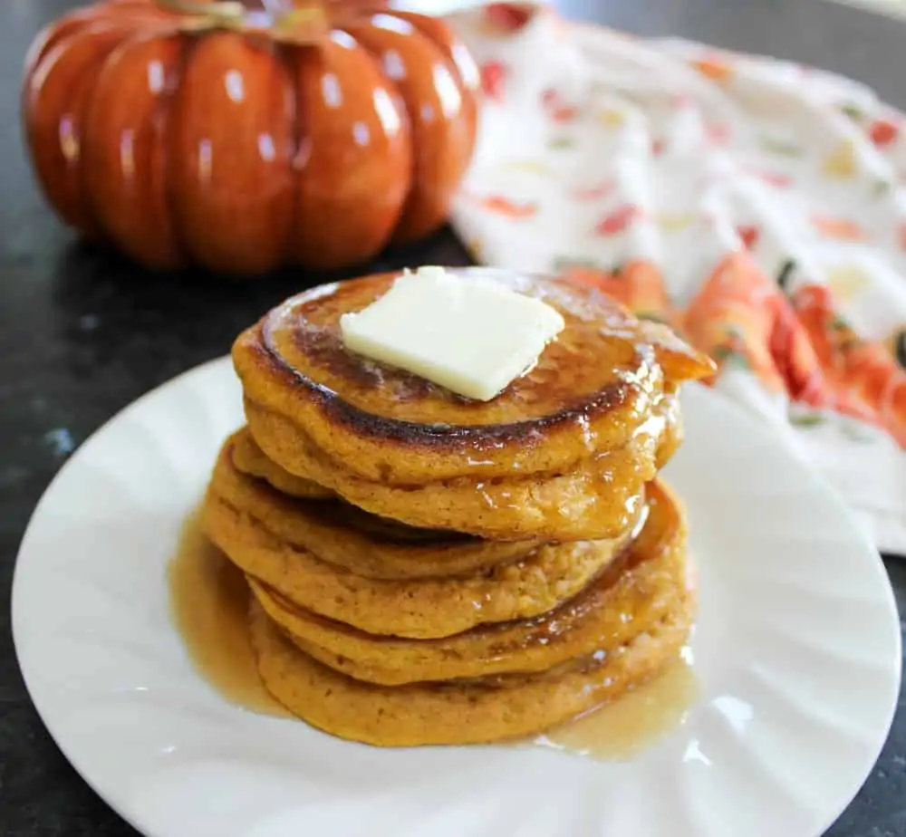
So which is larger, the bottom pancake at [459, 696] or else the pat of butter? Answer: The bottom pancake, at its longest.
I'd like to know the width of the stack of pancakes. Answer: Somewhere near 10.8 centimeters.
Roughly how long would you say the pancake at [442, 421] is? Answer: It's about 10.4 centimeters long.
Guess how far the pancake at [442, 421] is from the lens. Answer: The depth is 34.4 centimeters.
the depth at the bottom pancake at [459, 696]? Answer: Looks like 36.1 centimeters.
